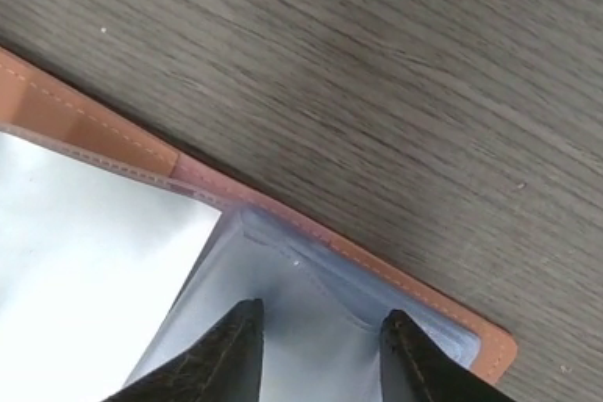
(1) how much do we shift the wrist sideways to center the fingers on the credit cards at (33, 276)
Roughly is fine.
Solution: Probably 7 centimetres to the left.
